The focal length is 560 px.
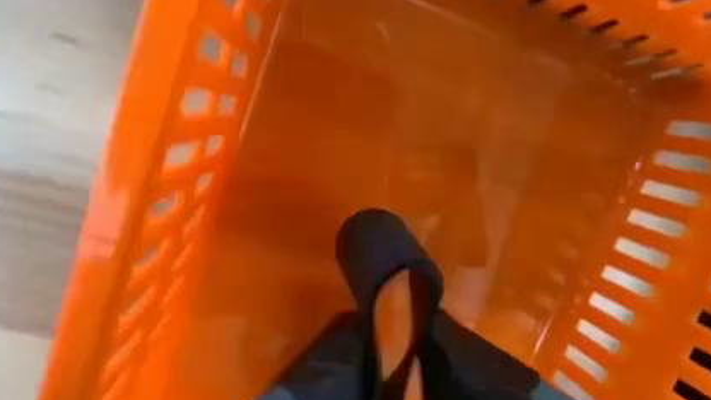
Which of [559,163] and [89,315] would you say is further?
[559,163]

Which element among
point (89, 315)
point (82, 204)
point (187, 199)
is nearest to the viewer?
point (89, 315)

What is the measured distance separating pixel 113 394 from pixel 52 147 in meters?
0.056

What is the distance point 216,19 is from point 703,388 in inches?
4.16

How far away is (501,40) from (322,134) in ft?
0.139

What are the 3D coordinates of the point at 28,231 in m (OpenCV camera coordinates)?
(-0.066, 0.006, 0.110)

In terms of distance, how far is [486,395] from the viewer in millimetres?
69

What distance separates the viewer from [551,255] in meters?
0.131

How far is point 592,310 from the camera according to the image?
0.424 ft

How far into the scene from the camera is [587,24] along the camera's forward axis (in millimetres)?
114

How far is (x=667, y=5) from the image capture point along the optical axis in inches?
3.85

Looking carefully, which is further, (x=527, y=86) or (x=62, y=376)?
(x=527, y=86)

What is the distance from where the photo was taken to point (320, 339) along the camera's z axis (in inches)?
3.35

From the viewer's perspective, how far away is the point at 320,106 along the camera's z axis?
113mm

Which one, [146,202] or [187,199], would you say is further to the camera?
[187,199]

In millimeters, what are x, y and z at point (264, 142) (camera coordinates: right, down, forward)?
(-18, -11, 113)

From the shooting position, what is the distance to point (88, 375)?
6.2 cm

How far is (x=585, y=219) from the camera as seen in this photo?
131 millimetres

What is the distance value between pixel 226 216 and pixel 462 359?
0.058 meters

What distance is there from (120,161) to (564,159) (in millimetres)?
99

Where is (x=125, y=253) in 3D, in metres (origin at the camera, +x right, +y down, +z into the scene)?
(-0.025, 0.006, 0.060)

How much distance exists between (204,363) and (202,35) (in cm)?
8.0

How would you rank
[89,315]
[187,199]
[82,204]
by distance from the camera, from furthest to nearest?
1. [82,204]
2. [187,199]
3. [89,315]
